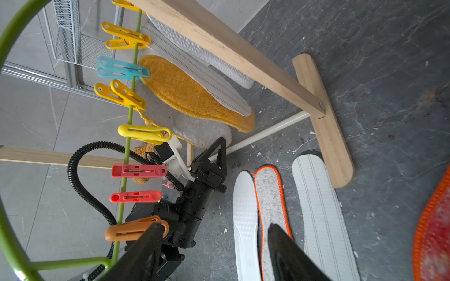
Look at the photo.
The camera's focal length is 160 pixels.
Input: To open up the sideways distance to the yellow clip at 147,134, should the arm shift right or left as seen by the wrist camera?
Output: Right.
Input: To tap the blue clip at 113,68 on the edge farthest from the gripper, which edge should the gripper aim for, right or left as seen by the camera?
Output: Left.
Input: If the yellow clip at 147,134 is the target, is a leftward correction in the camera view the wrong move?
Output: No.
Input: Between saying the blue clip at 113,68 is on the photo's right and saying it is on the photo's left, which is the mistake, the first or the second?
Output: The first.
